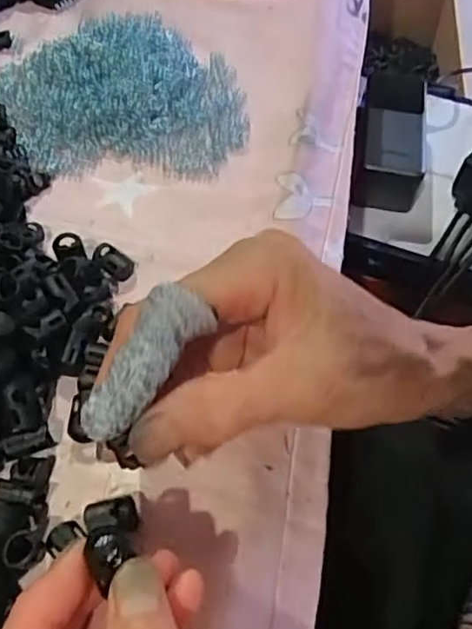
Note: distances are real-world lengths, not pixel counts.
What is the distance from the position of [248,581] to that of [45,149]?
0.807 ft

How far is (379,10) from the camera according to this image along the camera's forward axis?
3.990 ft

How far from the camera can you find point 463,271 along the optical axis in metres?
0.532

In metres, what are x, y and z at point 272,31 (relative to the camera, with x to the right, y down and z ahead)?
(0.025, -0.191, 0.430)

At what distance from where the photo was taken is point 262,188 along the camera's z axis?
35.7cm

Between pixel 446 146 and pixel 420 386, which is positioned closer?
pixel 420 386

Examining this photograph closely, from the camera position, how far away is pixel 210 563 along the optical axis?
0.250 meters

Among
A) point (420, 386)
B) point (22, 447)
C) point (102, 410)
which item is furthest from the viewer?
point (22, 447)

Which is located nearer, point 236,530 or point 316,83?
point 236,530

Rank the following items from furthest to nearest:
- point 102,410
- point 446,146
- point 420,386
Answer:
point 446,146
point 420,386
point 102,410

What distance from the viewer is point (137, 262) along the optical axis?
1.075 feet

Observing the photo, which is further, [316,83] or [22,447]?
[316,83]

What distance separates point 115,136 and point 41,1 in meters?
0.156

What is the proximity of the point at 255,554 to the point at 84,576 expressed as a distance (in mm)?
79

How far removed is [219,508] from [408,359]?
0.315ft

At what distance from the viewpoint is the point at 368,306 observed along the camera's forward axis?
23.7cm

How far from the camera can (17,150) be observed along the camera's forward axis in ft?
1.163

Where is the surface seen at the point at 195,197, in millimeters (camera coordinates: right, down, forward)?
(-22, -64, 353)

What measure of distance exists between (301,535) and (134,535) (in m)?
0.070

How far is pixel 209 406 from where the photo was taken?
215mm

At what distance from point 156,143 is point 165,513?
0.680 ft

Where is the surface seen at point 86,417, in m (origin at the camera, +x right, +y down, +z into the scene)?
(-0.048, 0.033, 0.212)

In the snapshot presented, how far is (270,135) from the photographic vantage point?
1.245 feet
